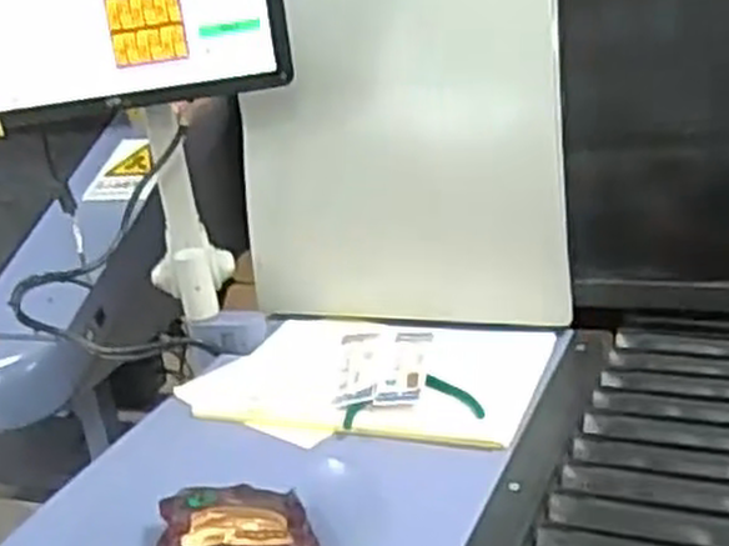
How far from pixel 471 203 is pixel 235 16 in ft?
1.025

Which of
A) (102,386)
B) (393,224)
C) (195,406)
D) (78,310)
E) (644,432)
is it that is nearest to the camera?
(644,432)

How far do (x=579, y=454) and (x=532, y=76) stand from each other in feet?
1.259

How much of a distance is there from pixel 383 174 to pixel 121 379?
3.500 ft

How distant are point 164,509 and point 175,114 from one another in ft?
1.480

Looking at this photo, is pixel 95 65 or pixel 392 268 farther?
pixel 392 268

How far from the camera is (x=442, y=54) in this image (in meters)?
1.029

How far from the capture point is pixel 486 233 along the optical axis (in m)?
1.047

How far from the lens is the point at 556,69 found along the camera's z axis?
38.91 inches

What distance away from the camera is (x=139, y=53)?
993 mm

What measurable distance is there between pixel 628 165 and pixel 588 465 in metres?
0.818

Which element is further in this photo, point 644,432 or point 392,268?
point 392,268

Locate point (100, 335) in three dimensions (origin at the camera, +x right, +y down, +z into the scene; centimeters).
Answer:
(-46.5, 10.9, 166.6)

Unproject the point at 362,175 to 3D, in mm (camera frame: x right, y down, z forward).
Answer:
(-4, -108, 1081)

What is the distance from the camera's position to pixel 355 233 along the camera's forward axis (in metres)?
1.096

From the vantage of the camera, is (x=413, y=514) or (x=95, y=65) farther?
(x=95, y=65)

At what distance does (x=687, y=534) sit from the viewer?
2.384 feet

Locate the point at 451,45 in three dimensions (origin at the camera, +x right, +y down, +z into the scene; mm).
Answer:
(88, -236, 1026)

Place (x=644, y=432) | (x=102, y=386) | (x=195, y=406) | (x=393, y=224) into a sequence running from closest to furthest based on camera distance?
(x=644, y=432)
(x=195, y=406)
(x=393, y=224)
(x=102, y=386)

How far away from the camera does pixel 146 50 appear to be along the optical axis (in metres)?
0.992

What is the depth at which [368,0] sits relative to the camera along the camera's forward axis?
106.2 cm

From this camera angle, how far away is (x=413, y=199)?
3.504ft

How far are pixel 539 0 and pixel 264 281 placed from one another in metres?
0.435
